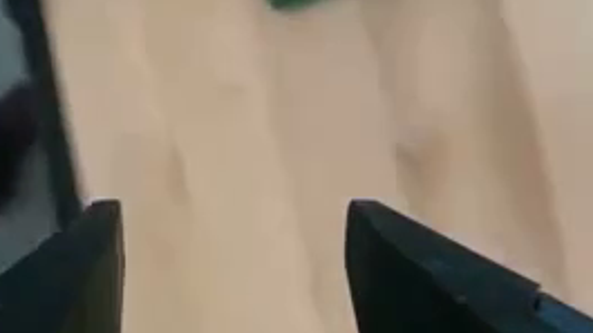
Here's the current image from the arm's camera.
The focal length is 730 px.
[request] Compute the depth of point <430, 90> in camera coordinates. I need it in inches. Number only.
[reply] 11.1
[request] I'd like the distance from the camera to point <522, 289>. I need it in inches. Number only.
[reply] 3.2
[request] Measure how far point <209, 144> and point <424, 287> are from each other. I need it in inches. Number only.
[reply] 9.3
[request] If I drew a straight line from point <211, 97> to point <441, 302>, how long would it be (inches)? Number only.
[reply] 9.4
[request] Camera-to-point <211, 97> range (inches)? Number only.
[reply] 12.3
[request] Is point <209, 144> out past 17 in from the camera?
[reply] No
